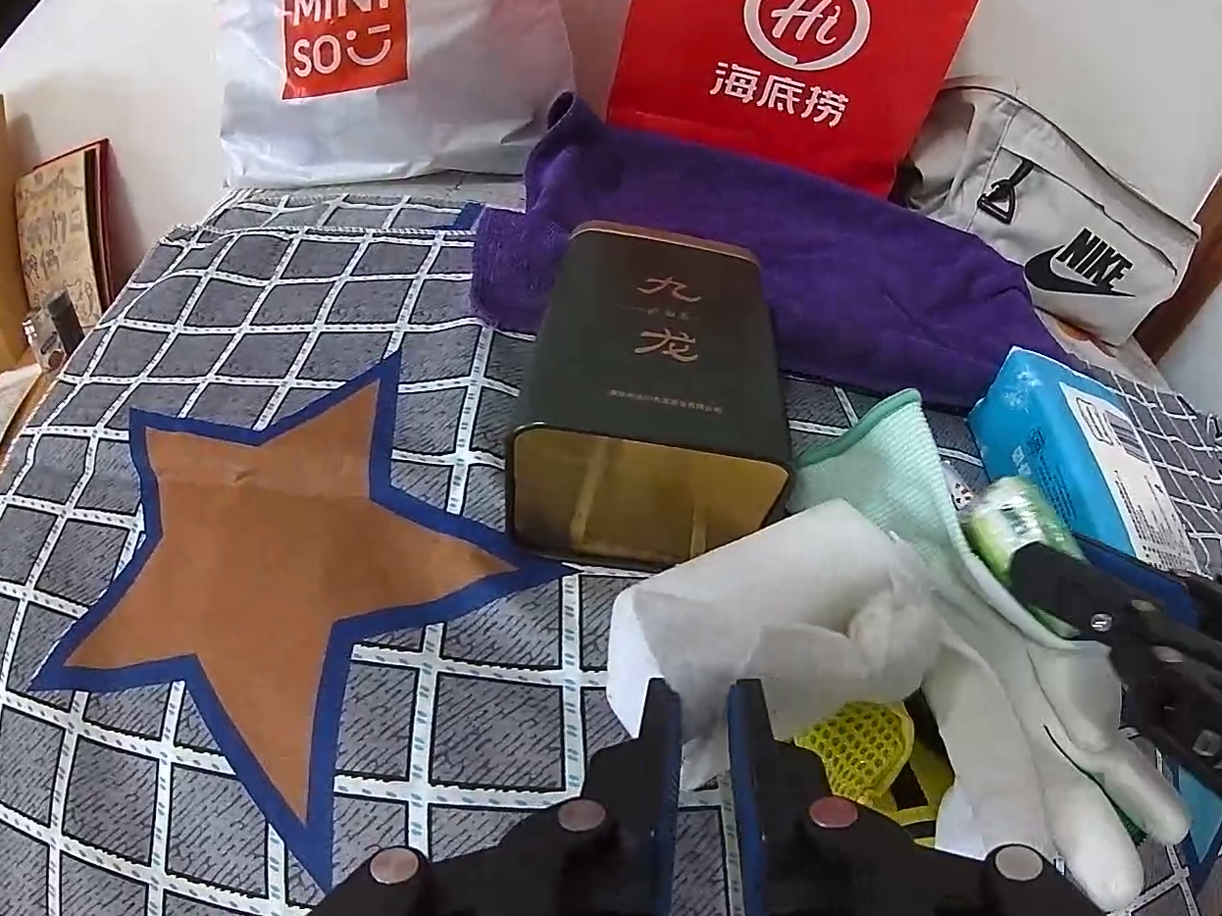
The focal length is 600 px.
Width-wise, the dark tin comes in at 74 mm.
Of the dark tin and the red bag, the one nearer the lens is the dark tin.
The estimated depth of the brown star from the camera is 157 mm.
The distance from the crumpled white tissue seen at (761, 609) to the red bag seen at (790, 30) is 386 mm.
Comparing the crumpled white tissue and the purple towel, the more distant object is the purple towel.
